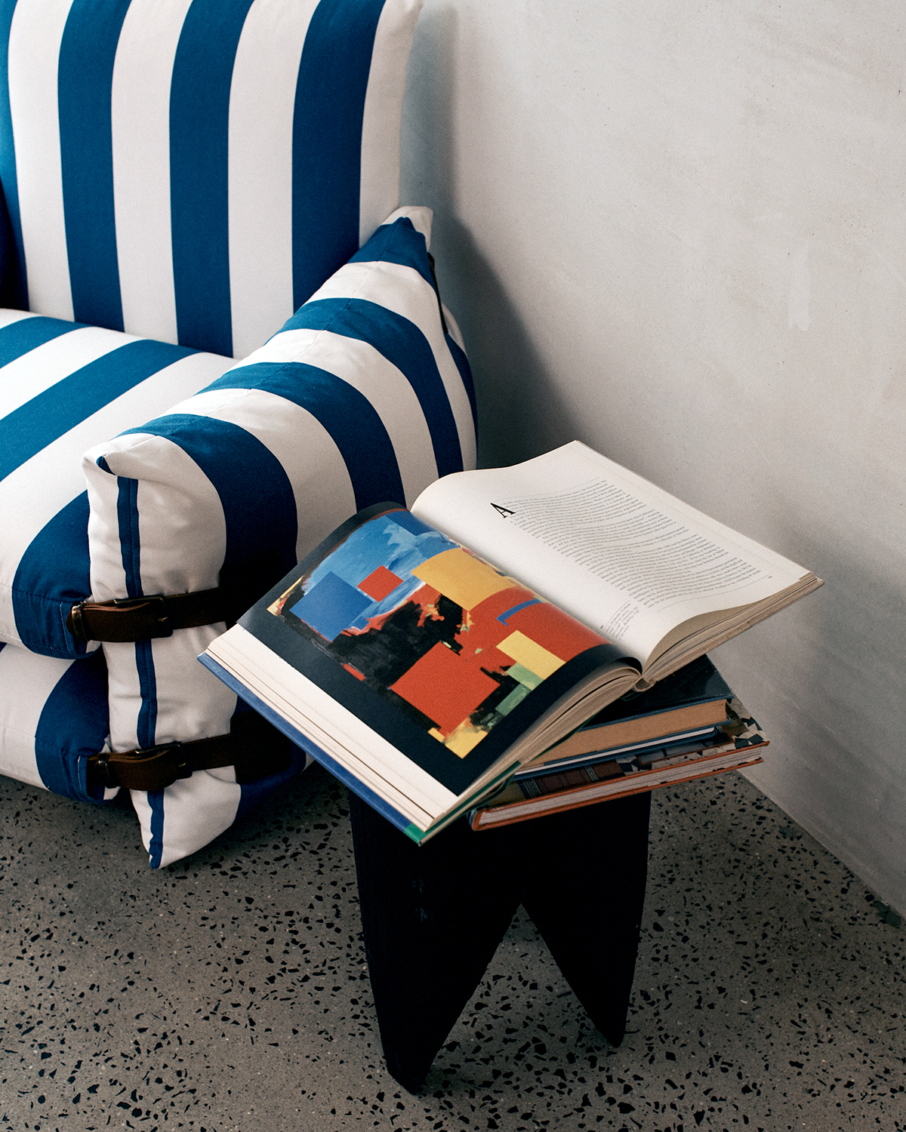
(1) The open book at (489, 624): less than 1.4 m from camera?
Solution: yes
(2) At what distance from the camera does the striped cushion at (274, 471) appear?
Solution: 1.26 m
(3) Depth to the fabric strap loop at (195, 755), please.
Solution: 1.36 m
(4) For this image, is the surface at (468, 693) less than 0.5 m away from the camera?
Solution: no
(5) Give me the depth of the book page at (606, 543).
Solution: 1.12 m
(6) How far does the surface at (40, 461) lie from the point of view of this shot?
Solution: 1.39 m
(7) If I'm looking through this camera, how far away is the surface at (1, 185)?
Solution: 1.74 m
(8) What's the as-the-crow-flies distance from the open book at (489, 624) to the striped cushion at (274, 471)?
Solution: 0.33 m
